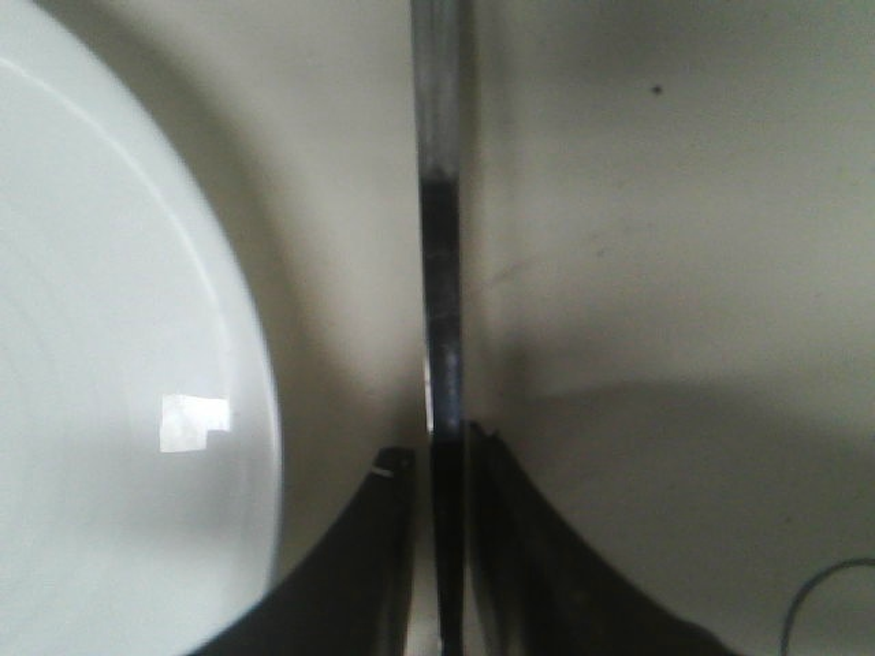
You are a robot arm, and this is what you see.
| the plate at (141, 433) ahead of fingertips along the gripper's axis | 0.4in |
| left/right shift for the plate at (141, 433) | left 2.2in |
